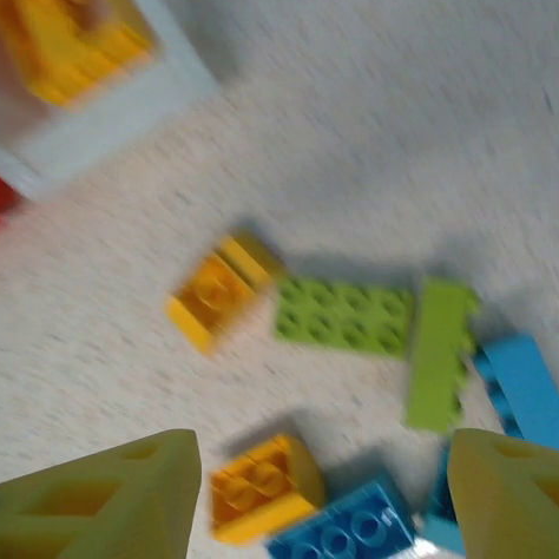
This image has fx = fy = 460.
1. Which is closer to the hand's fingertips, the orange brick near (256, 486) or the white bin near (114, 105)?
Go with the orange brick.
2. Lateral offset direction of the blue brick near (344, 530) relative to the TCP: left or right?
My answer: right.
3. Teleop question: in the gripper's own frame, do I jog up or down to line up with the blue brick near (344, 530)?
In the gripper frame, the vertical direction toward the blue brick near (344, 530) is down.
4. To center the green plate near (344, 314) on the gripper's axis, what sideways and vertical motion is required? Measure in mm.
It's 11 mm to the right and 36 mm down.
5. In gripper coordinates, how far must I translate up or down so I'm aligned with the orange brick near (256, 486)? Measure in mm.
Shift 107 mm down.
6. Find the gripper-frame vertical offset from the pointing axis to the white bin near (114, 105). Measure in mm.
In gripper coordinates, the vertical correction needed to align with the white bin near (114, 105) is 50 mm up.
